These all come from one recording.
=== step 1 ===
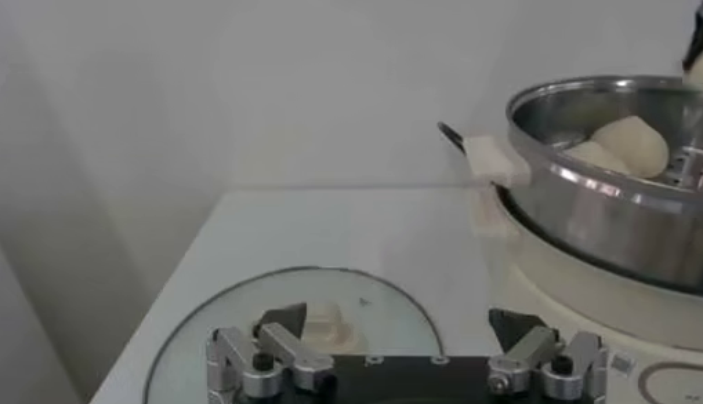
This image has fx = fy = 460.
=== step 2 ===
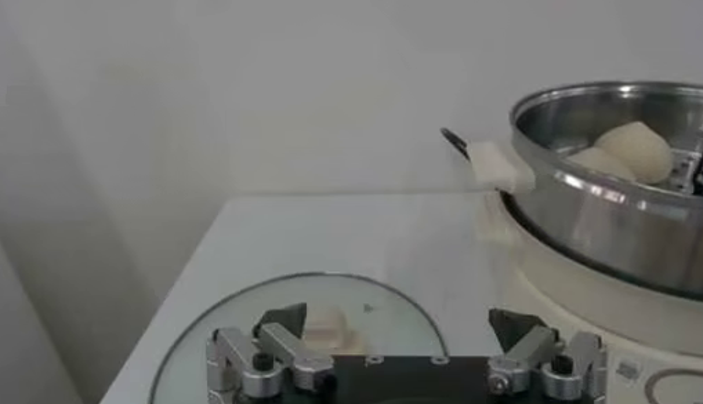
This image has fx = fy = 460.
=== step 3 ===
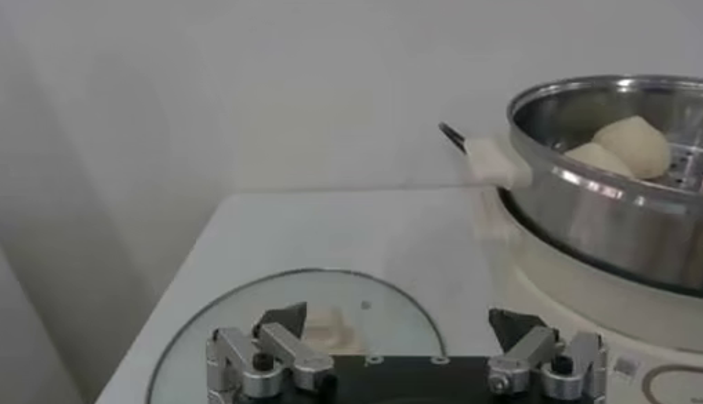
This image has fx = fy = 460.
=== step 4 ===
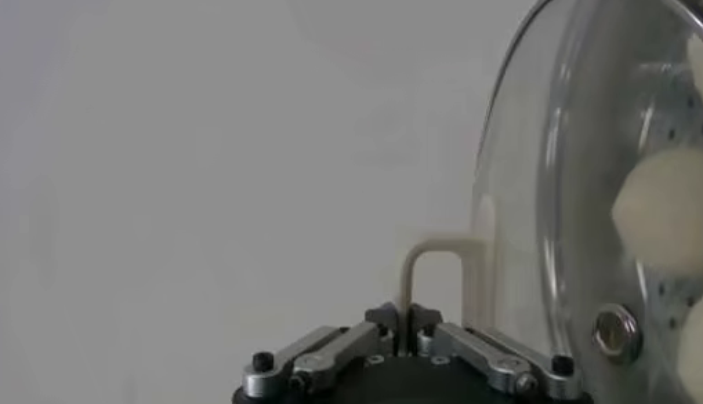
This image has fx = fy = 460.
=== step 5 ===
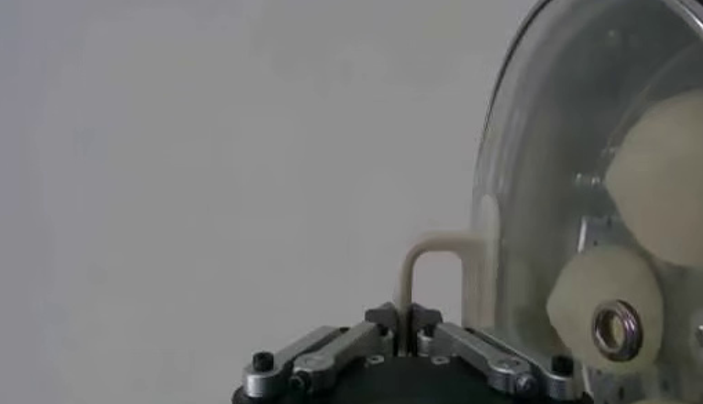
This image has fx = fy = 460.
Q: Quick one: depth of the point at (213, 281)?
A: approx. 19.7 in
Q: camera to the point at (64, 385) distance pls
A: approx. 20.3 in
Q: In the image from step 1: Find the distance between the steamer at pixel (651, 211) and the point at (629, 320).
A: approx. 3.9 in
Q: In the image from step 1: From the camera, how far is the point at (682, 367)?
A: approx. 13.2 in
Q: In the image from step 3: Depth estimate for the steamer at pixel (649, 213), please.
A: approx. 11.6 in
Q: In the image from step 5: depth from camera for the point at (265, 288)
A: approx. 19.7 in
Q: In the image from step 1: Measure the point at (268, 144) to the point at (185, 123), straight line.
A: approx. 5.1 in
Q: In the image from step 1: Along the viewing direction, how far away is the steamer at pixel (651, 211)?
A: approx. 11.6 in
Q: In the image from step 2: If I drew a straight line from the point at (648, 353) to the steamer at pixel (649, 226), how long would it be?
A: approx. 4.5 in
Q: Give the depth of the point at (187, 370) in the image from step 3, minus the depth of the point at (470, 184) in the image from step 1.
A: -11.6 in
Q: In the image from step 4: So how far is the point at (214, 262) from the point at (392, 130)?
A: approx. 9.5 in
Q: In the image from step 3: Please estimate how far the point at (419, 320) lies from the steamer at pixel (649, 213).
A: approx. 10.6 in
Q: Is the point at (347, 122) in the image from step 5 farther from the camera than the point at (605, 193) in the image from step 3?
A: yes
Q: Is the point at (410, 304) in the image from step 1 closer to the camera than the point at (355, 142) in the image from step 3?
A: yes
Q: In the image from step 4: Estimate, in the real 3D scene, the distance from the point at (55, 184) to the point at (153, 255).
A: approx. 5.1 in
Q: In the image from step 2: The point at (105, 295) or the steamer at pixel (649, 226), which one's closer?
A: the steamer at pixel (649, 226)
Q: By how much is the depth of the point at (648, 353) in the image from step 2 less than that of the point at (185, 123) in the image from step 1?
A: 14.8 in
